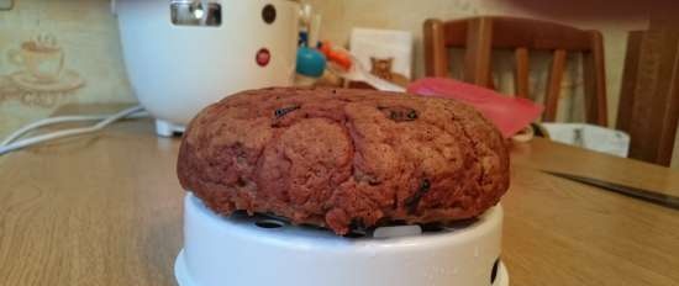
The nearer to the camera, of the wooden chair seen at (521, 46) and pixel (370, 192), is pixel (370, 192).
The camera is separated from pixel (266, 133) by 72 centimetres.
The estimated depth of pixel (79, 78) from the camera is 141 centimetres.
The scene depth at pixel (347, 1) is 156 centimetres.
Straight-line distance, the wooden chair seen at (521, 46) to pixel (370, 192): 110 centimetres.
